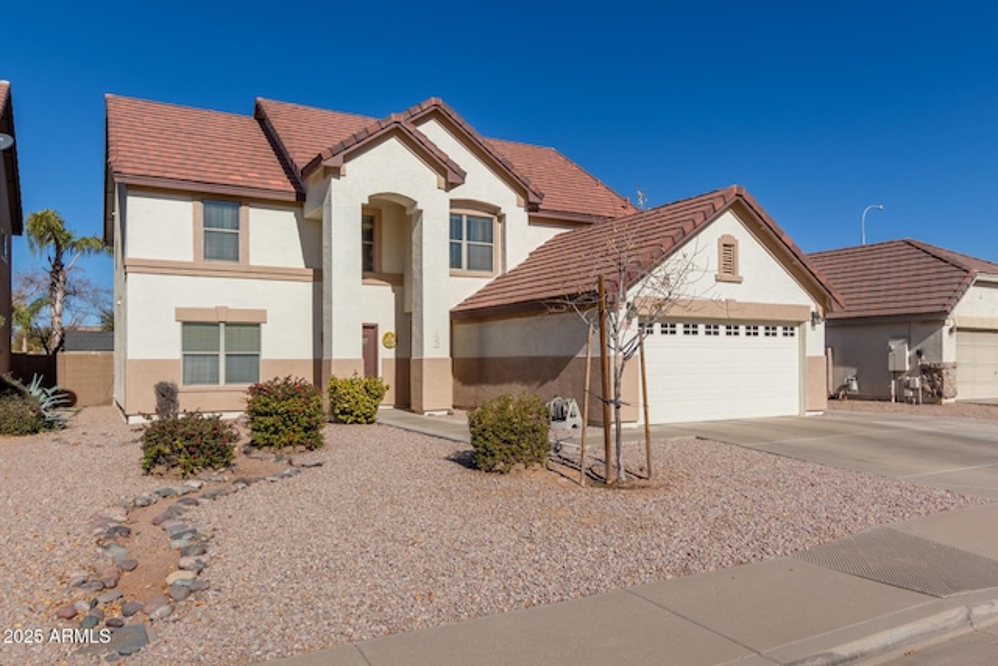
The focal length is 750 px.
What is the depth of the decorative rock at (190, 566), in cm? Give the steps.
Edges: (177, 565), (206, 565)
Real size: about 26.1 cm
Apparent size = 206 - 177 = 29 px
Depth = focal length * real size / apparent size = 750 * 26.1 / 29 = 675.0 cm
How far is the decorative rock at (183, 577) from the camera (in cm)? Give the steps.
Edges: (166, 577), (196, 577)
Real size: about 25.1 cm
Apparent size = 196 - 166 = 30 px
Depth = focal length * real size / apparent size = 750 * 25.1 / 30 = 627.5 cm
